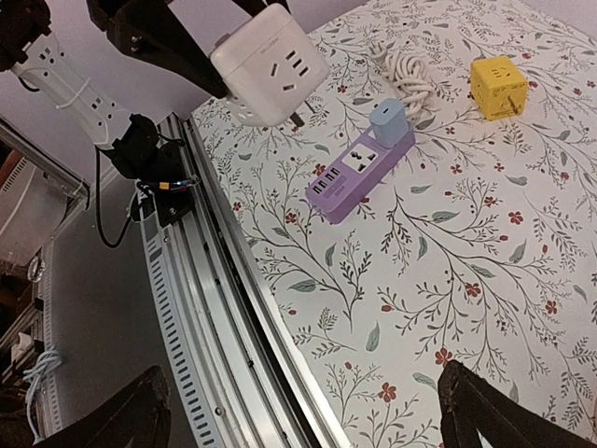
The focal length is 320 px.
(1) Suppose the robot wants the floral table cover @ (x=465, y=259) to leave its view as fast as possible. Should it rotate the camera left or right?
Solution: left
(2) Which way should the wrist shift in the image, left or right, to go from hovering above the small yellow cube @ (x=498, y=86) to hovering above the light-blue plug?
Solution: left
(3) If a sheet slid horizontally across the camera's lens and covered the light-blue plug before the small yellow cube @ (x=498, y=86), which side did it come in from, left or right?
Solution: left
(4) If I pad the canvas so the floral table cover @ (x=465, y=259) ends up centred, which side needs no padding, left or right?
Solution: left
